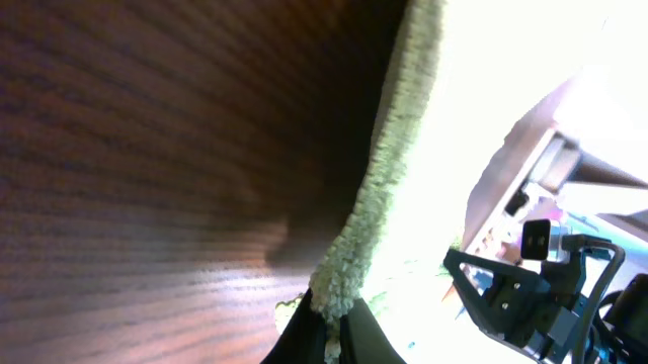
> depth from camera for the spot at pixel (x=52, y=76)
1.7 in
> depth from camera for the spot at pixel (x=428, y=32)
3.5 in
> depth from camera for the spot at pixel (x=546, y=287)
11.3 in
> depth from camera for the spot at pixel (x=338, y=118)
4.0 in
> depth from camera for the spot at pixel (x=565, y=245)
12.0 in
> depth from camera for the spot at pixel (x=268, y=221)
4.0 in
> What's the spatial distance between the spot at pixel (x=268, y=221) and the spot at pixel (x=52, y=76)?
2.7 in
